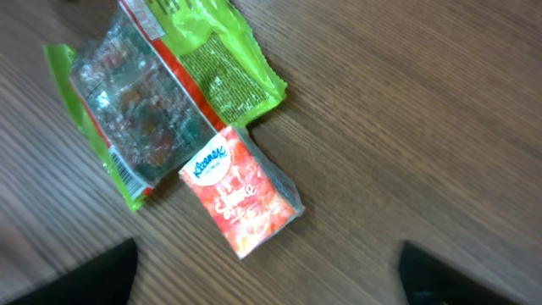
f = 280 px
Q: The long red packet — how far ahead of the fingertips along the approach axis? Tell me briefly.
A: Around 7.5 centimetres forward.
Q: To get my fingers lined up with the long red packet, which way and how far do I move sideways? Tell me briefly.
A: Something like 1.3 centimetres left.
